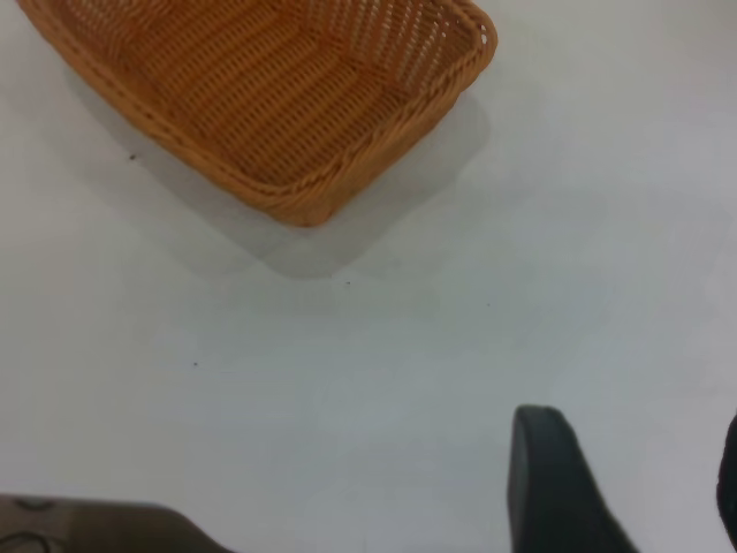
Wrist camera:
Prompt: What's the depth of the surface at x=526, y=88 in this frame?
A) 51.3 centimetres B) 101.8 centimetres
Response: A) 51.3 centimetres

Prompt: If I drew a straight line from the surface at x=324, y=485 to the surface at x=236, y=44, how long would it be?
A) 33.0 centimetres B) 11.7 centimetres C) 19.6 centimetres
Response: A) 33.0 centimetres

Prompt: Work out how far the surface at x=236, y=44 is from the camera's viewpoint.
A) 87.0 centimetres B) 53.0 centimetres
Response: B) 53.0 centimetres

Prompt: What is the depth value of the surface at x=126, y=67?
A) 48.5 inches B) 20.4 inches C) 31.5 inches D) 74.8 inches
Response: B) 20.4 inches

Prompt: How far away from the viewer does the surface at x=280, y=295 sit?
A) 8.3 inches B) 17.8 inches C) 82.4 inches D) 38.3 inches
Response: B) 17.8 inches

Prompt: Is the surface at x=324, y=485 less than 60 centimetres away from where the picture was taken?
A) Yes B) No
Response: A) Yes

